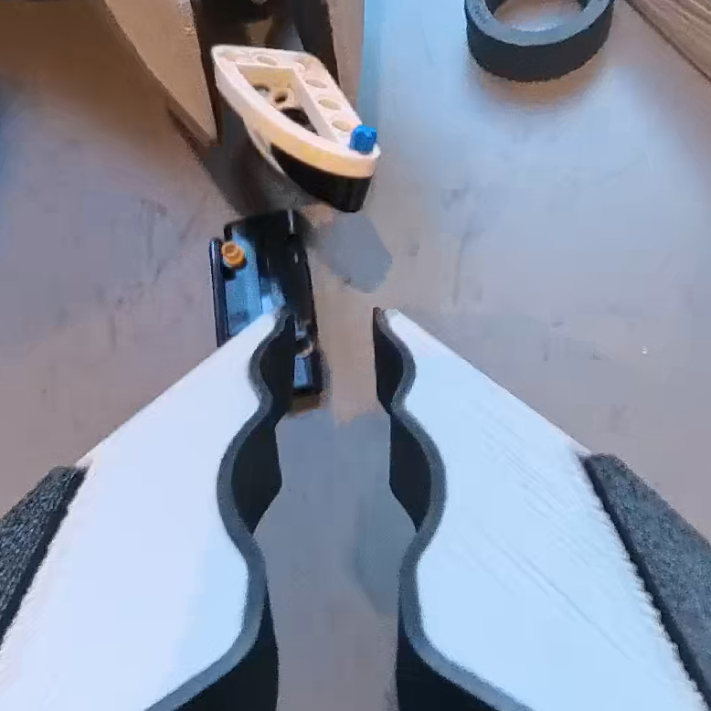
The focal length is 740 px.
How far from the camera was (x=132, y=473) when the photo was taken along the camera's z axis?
0.303 ft

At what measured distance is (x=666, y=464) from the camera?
0.576 ft

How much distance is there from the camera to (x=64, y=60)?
271 mm

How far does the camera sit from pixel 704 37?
8.12 inches

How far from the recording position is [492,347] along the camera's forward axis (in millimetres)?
196

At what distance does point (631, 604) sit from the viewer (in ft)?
0.249

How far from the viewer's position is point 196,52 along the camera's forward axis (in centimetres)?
14.4

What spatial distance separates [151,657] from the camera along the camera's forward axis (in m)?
0.069
